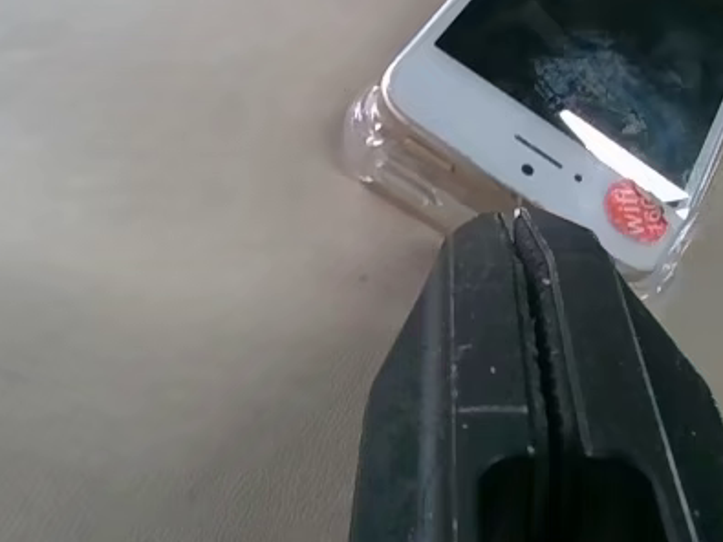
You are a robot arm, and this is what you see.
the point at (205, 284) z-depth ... 0.109 meters
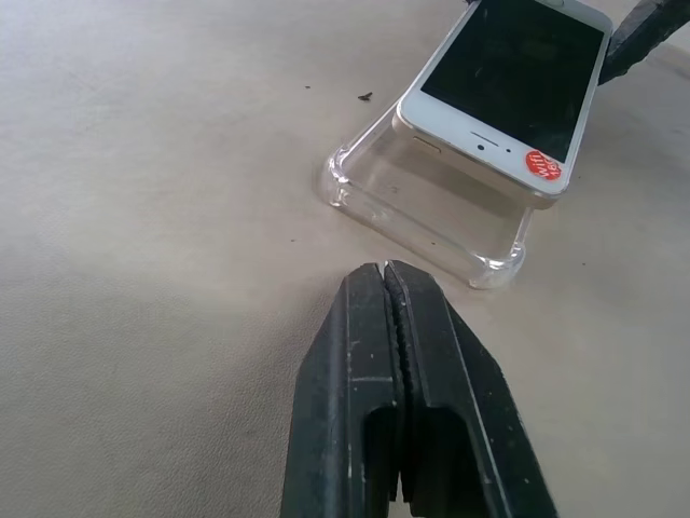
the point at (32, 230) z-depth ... 0.096 meters
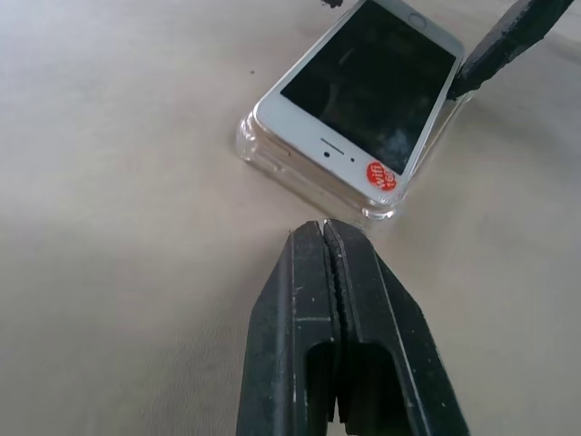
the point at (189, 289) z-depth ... 0.092 meters
